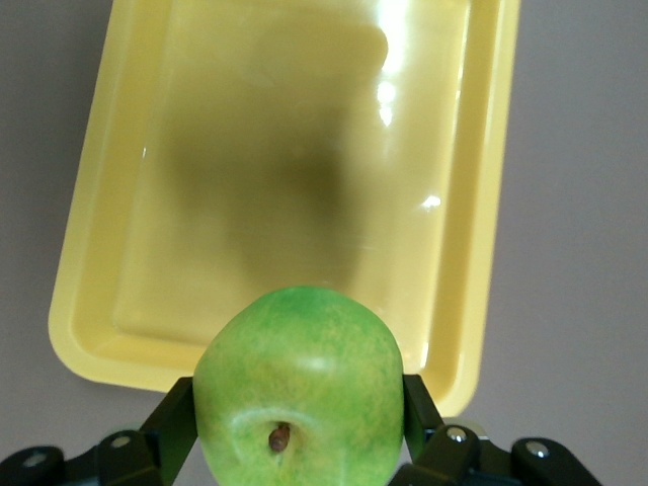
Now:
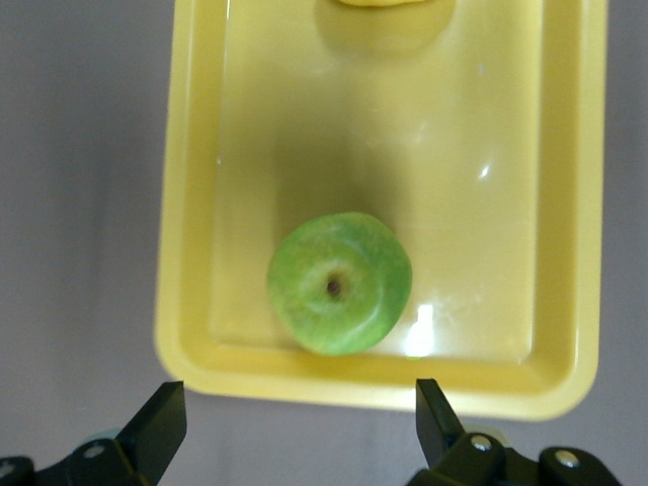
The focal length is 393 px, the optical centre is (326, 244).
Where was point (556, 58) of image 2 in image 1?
[471, 96]
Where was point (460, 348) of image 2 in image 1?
hidden
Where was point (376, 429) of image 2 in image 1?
hidden
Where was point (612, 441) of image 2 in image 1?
hidden
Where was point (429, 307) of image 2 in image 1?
hidden
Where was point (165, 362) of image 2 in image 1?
[53, 343]
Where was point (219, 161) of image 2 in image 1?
[144, 149]
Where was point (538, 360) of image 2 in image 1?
[429, 373]
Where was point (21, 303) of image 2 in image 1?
out of view
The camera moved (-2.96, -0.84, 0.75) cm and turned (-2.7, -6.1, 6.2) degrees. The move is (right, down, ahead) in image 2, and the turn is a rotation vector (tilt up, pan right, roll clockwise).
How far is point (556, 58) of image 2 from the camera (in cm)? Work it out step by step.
Same point in image 1: (471, 96)
Lens distortion: small
With the camera's turn undone = (471, 96) rotated by (2.7, 6.1, -6.2) degrees = (505, 49)
Disparity in x = 505 - 556 = -51 px
Pixels from centre = 505 - 326 = 179 px
Depth = (focal length * move right - pixels from centre * move ahead) / disparity = (393 * (-2.96) - 179 * 0.75) / (-51) = (-1163.28 - 134.25) / (-51) = -1297.53 / (-51) = 25.4 cm
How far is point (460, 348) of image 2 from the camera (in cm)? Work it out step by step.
Same point in image 1: hidden, so can't triangulate
Depth ≈ 25.0 cm
